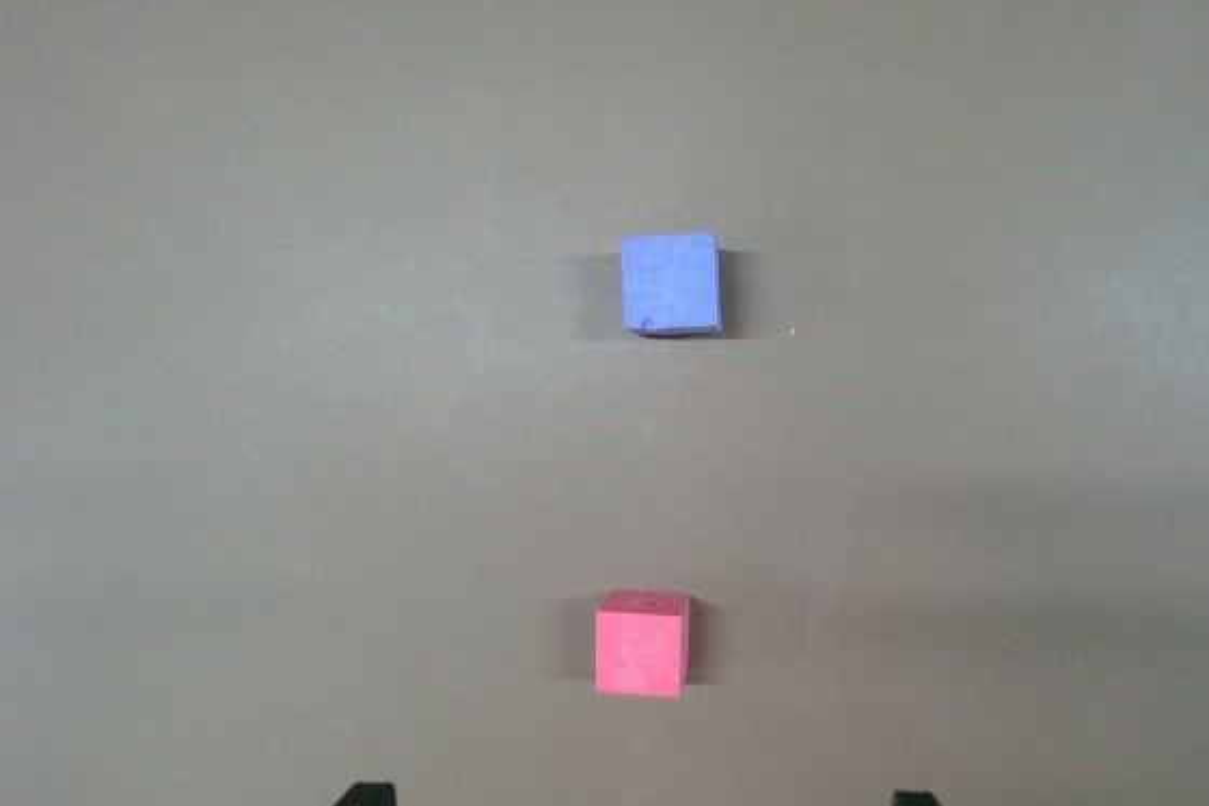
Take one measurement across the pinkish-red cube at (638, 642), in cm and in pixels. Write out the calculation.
Real size: about 6.6 cm
Endpoints: (594, 641), (689, 645)
Apparent size = sqrt((689 - 594)^2 + (645 - 641)^2) = 95 px
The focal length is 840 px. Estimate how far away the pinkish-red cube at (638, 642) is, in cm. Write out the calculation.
Distance = focal length * real size / apparent size = 840 * 6.6 / 95 = 58.4 cm
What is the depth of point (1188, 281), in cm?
56.9
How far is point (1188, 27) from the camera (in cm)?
54.5
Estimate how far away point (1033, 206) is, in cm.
56.9
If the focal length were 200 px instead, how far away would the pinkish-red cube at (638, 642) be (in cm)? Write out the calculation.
Distance = focal length * real size / apparent size = 200 * 6.6 / 95 = 13.9 cm
